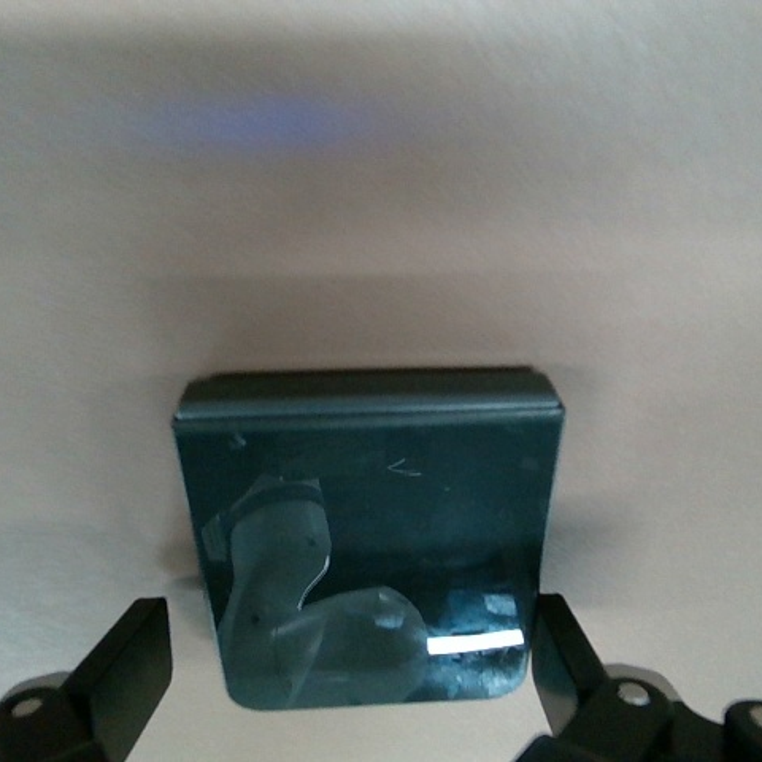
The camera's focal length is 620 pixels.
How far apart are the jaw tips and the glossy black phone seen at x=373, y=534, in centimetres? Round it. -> About 5 centimeters.
